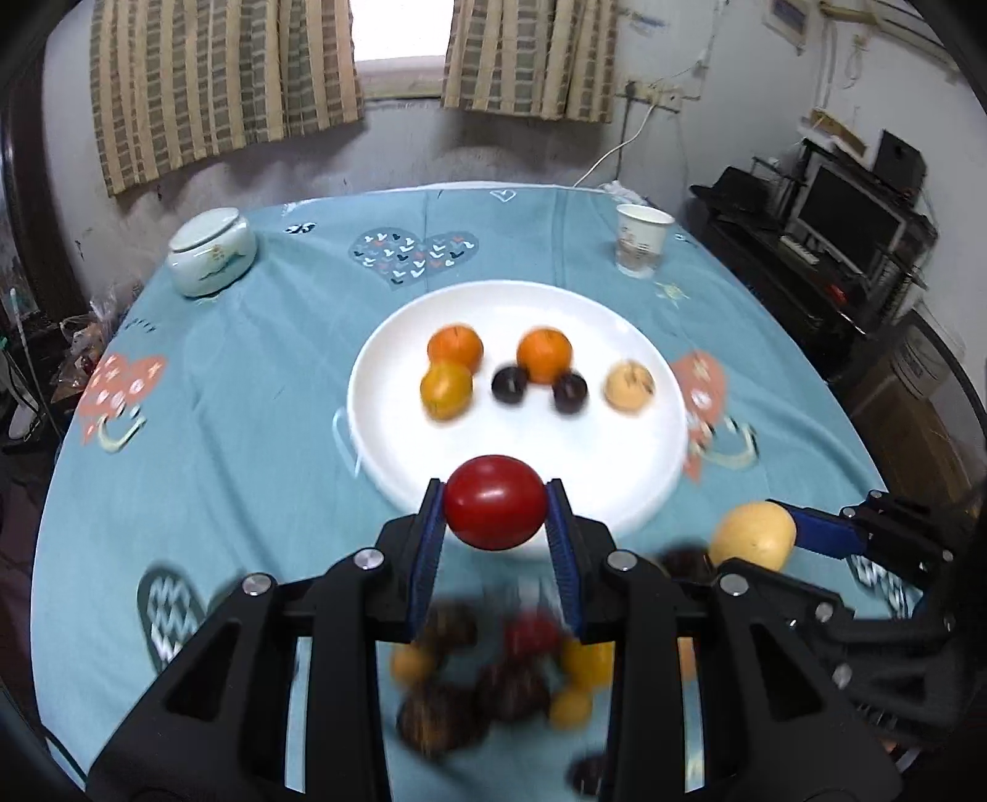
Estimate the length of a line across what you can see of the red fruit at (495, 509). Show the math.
Physical size ≈ 3.1 cm
Endpoints: (495, 454), (495, 551)
Size in pixels = 551 - 454 = 97 px
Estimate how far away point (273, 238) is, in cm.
44.9
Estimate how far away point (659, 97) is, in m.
0.854
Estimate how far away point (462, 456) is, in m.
0.264
